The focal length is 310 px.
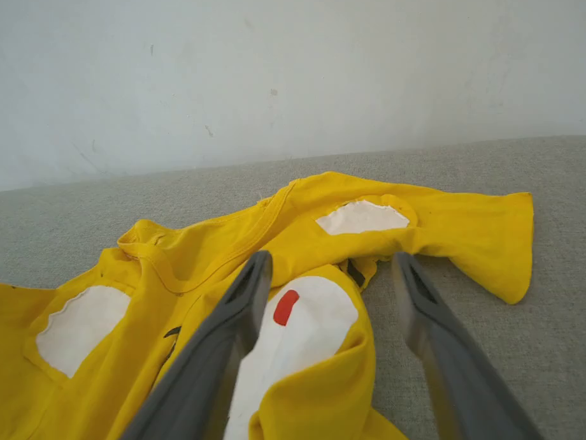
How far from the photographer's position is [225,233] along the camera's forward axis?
28.5cm

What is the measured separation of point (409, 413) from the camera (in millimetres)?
156

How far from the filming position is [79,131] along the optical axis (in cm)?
57.8

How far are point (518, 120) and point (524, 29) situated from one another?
0.388 feet

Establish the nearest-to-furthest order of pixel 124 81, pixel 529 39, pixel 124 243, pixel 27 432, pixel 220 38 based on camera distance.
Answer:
pixel 27 432, pixel 124 243, pixel 529 39, pixel 220 38, pixel 124 81

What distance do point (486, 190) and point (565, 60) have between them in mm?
247

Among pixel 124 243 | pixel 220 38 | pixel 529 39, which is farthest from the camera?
pixel 220 38

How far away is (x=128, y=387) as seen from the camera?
194 millimetres

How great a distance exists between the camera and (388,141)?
1.535 ft

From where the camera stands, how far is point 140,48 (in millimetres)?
453

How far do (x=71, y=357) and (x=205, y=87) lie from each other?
37.8cm

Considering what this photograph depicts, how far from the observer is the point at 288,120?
0.48m

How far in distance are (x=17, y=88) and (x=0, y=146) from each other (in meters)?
0.16

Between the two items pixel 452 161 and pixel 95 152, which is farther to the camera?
pixel 95 152

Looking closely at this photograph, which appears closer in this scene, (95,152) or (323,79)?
(323,79)

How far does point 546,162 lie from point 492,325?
21.0 cm

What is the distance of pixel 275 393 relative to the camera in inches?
4.97

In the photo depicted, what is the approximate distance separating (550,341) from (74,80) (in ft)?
2.15

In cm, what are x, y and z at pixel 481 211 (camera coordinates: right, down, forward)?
(15.2, -0.7, 24.0)

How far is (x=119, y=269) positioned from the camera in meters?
0.27

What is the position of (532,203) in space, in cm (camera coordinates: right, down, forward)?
(19.0, -1.3, 23.0)

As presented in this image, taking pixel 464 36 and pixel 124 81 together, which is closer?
pixel 464 36

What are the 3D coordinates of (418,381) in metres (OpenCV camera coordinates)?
(0.068, 0.088, 0.165)
